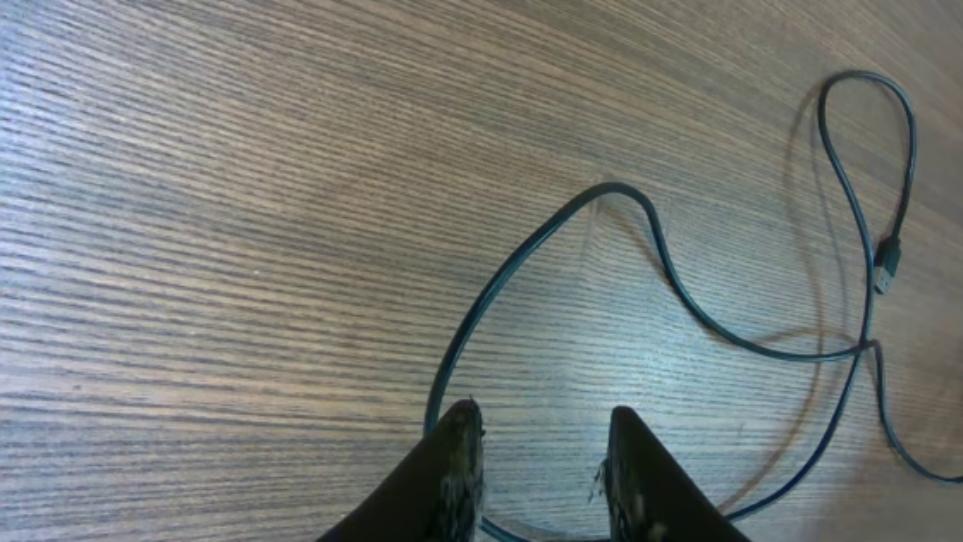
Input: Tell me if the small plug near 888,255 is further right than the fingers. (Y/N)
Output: Y.
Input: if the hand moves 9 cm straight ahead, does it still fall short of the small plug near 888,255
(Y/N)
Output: Y.
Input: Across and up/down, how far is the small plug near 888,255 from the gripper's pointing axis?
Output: 19.0 cm to the right / 7.6 cm down.
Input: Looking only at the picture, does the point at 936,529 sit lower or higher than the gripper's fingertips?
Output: Lower.
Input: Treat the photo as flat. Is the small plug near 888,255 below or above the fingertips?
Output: Above.
